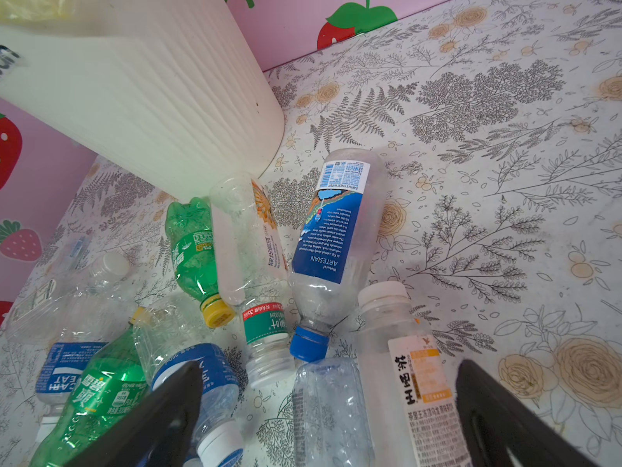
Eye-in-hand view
To get the tool pointing straight at the white ribbed bin at <142, 100>, which way do I go and by how much?
=> 175 mm left; 76 mm up
Is the white-capped bottle at <405, 364> to the gripper's left or to its right?
=> Right
how far in front of the tool tip is the white-capped bottle at <405, 364>, along the approach
=> About 50 mm
How far from the camera would you say the white ribbed bin at <142, 100> is?
=> About 250 mm
